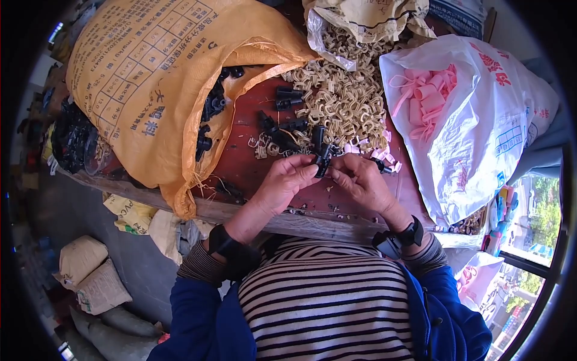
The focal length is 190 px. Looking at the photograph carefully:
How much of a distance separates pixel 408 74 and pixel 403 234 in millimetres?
380

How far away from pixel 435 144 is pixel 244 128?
16.04 inches

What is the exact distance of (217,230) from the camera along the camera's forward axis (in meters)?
0.272

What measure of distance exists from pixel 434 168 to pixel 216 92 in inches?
19.58

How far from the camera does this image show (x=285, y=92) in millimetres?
336

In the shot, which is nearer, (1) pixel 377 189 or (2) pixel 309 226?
(1) pixel 377 189

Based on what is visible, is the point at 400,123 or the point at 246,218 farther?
the point at 400,123

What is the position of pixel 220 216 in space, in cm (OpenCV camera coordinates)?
(-13.9, 5.6, 33.7)

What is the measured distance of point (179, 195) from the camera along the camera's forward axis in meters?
0.291

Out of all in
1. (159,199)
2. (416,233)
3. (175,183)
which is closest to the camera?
(416,233)

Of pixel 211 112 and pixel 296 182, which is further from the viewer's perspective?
pixel 211 112

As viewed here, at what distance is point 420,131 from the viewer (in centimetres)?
34.8

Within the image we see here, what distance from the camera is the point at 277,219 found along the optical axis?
1.122 ft

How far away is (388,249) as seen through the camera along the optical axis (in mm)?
286

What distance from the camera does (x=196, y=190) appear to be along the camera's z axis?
32.2cm

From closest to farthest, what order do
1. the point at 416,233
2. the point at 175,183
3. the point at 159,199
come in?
the point at 416,233, the point at 175,183, the point at 159,199

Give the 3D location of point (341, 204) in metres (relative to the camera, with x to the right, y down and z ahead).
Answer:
(0.099, 0.033, 0.365)

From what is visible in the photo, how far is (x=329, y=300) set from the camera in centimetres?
15.8

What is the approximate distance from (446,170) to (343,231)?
0.300 metres

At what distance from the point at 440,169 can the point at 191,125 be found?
51.6cm

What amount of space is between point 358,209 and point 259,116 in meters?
0.275

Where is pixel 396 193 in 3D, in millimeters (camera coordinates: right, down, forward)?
(232, 14, 367)

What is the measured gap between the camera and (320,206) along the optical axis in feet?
1.186
